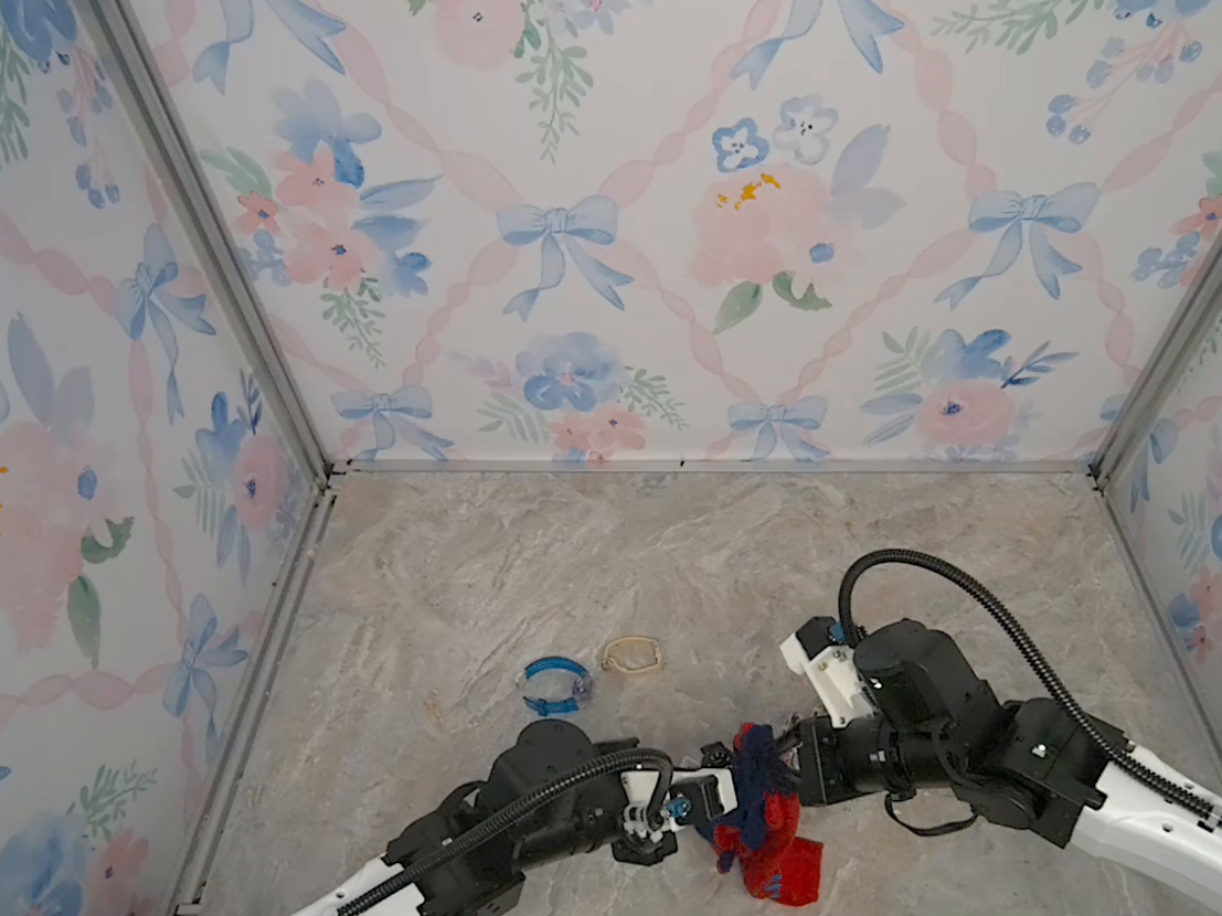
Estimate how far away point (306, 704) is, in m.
0.99
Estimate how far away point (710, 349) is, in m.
1.12
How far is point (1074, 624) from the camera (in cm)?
106.8
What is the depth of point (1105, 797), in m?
0.50
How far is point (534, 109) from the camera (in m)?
0.89
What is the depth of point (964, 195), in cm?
95.5
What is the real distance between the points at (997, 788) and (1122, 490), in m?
0.90
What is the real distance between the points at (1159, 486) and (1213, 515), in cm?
13.8
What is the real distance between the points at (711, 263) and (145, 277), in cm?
63.0
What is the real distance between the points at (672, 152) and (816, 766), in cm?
68.6
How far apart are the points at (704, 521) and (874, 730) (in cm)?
58.0
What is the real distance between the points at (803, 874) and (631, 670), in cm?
30.7
